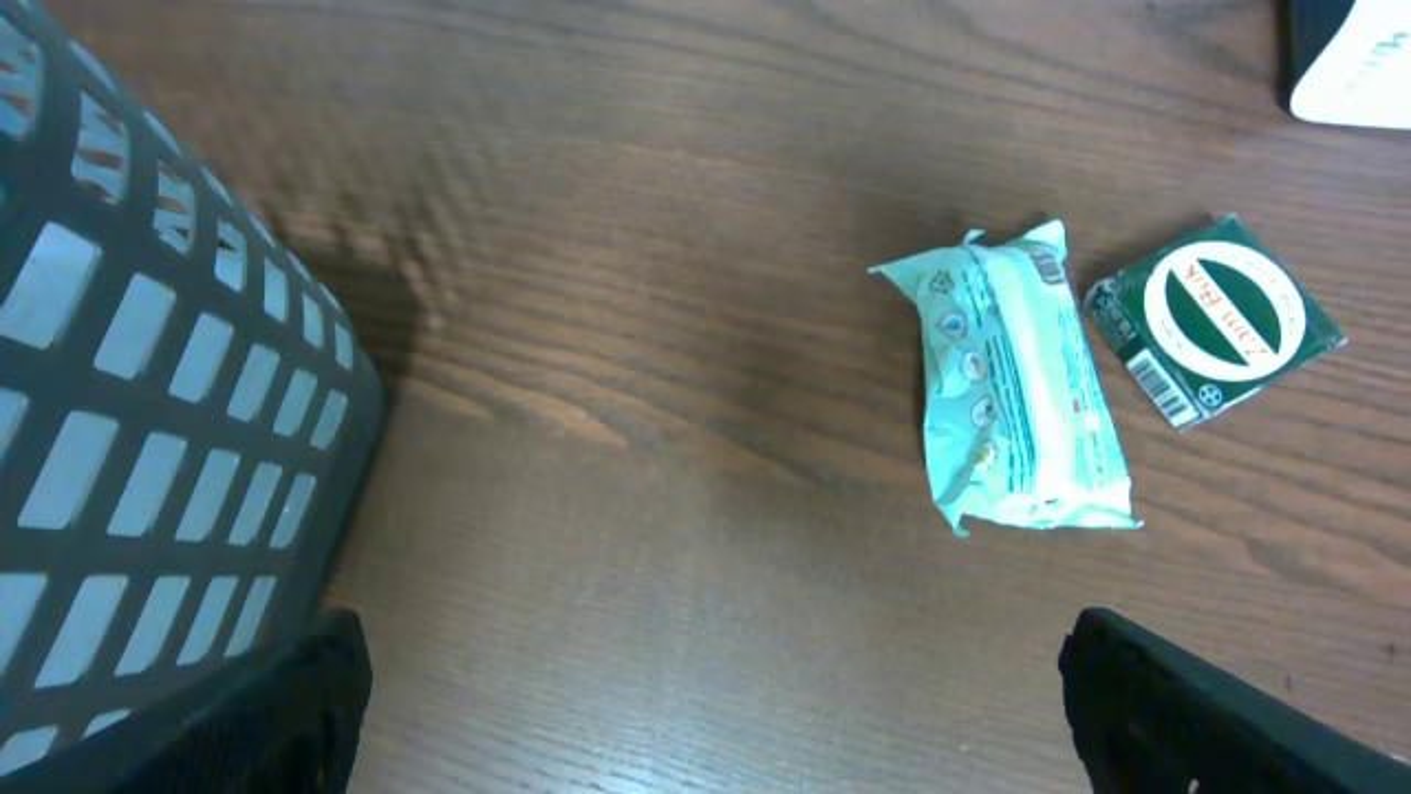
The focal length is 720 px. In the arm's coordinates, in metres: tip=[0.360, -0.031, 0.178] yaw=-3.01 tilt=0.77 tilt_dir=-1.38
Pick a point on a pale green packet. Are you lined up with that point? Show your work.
Pale green packet: pixel (1026, 466)
Going straight down, the gripper lands at: (737, 638)
Offset right in the picture ≈ 0.101 m
Offset up in the picture ≈ 0.057 m
Picture right, in the arm's axes = (cos(yaw), sin(yaw)) = (cos(-3.01), sin(-3.01)) = (-0.991, -0.131)
Picture up, in the arm's axes = (-sin(yaw), cos(yaw)) = (0.131, -0.991)
Move = offset right · picture right + offset up · picture up = 0.101 · (-0.991, -0.131) + 0.057 · (0.131, -0.991) = (-0.093, -0.070) m
Target = tip + move = (0.360, -0.031) + (-0.093, -0.070) = (0.267, -0.101) m
Distance to move = √((-0.093)² + (-0.070)²) = 0.116 m
Lined up (within 0.02 m)? 0.116 ≥ 0.02, so no
